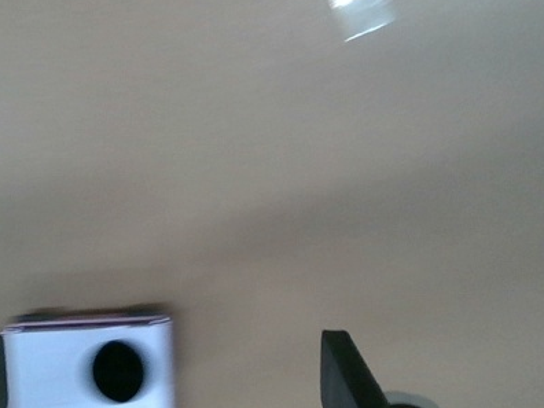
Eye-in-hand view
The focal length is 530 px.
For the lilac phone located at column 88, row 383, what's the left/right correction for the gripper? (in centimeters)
left 4.2 cm

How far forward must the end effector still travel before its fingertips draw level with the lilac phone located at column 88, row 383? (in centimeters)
roughly 8.0 cm

